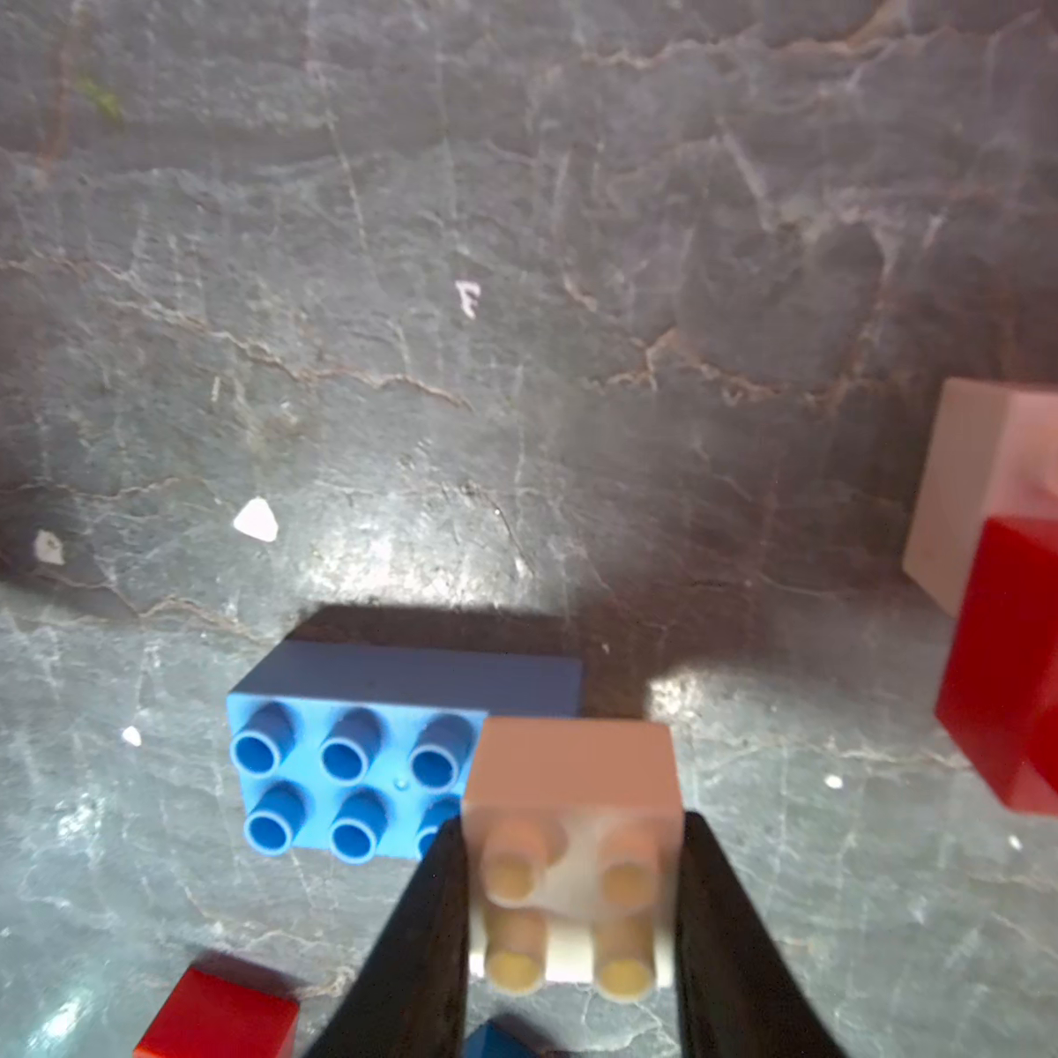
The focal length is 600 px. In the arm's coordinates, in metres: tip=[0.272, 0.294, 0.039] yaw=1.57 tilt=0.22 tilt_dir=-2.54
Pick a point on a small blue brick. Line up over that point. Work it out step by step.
Small blue brick: pixel (353, 725)
Going straight down, the gripper lands at: (561, 859)
Offset right in the picture ~ -0.039 m
Offset up in the picture ~ 0.014 m
Picture right, in the arm's axes = (cos(yaw), sin(yaw)) = (cos(1.57), sin(1.57)) = (0.001, 1.000)
Picture up, in the arm's axes = (-sin(yaw), cos(yaw)) = (-1.000, 0.001)
Move = offset right * picture right + offset up * picture up = -0.039 * (0.001, 1.000) + 0.014 * (-1.000, 0.001) = (-0.014, -0.039) m
Goal = tip + move = (0.272, 0.294) + (-0.014, -0.039) = (0.258, 0.255) m
Length of the move = sqrt((-0.014)**2 + (-0.039)**2) = 0.041 m
Lined up already (within 0.02 m)? 0.041 >= 0.02, so no
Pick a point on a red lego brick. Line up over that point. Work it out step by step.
Red lego brick: pixel (218, 1019)
Going straight down, the gripper lands at: (561, 859)
Offset right in the picture ~ -0.091 m
Offset up in the picture ~ -0.080 m
Picture right, in the arm's axes = (cos(yaw), sin(yaw)) = (cos(1.57), sin(1.57)) = (0.001, 1.000)
Picture up, in the arm's axes = (-sin(yaw), cos(yaw)) = (-1.000, 0.001)
Move = offset right * picture right + offset up * picture up = -0.091 * (0.001, 1.000) + (-0.080) * (-1.000, 0.001) = (0.080, -0.091) m
Goal = tip + move = (0.272, 0.294) + (0.080, -0.091) = (0.352, 0.203) m
Length of the move = sqrt(0.080**2 + (-0.091)**2) = 0.121 m
Lined up already (within 0.02 m)? 0.121 >= 0.02, so no
